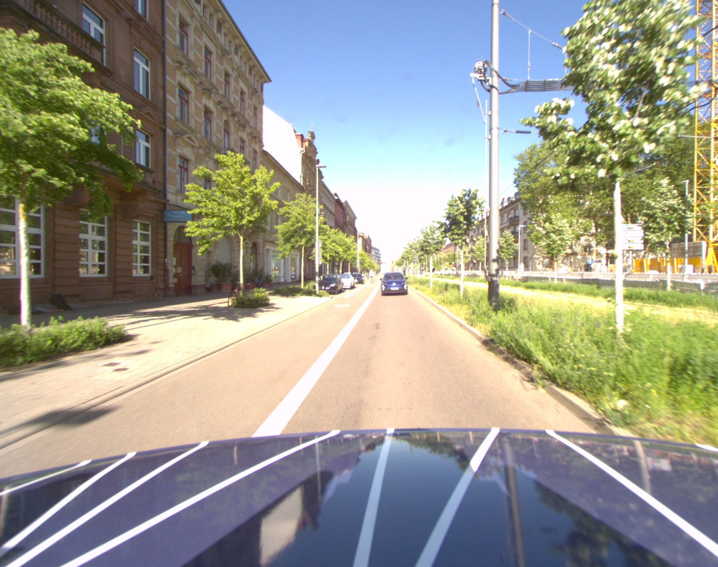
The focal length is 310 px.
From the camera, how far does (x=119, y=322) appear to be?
10.4 metres

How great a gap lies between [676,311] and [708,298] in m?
1.25

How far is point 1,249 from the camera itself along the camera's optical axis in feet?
35.0

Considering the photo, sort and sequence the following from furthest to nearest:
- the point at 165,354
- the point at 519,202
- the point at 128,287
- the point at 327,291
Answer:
the point at 519,202
the point at 327,291
the point at 128,287
the point at 165,354

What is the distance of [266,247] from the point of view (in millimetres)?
29653

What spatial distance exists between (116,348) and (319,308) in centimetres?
878

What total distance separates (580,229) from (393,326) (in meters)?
44.6

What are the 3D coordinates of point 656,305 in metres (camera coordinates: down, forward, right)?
(0.93, 11.84, 12.61)

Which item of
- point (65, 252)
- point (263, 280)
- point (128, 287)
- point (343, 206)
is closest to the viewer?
point (65, 252)

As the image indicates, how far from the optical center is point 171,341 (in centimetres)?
806

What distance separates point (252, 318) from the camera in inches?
465

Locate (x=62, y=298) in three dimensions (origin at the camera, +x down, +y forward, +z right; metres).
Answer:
(0.49, 12.01, -10.17)

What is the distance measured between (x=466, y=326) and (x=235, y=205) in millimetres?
9933

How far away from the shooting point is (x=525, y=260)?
53057 millimetres

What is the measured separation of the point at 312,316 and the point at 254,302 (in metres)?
3.01

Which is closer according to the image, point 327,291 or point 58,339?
point 58,339

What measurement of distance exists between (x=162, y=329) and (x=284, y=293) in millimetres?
11089

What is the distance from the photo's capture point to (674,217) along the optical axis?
12.7m

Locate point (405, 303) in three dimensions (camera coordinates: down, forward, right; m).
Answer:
(1.03, 16.28, 2.58)

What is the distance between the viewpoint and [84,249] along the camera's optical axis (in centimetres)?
1366

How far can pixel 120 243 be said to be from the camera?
14290 millimetres

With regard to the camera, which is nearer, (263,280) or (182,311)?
(182,311)

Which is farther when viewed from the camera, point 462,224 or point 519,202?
point 519,202
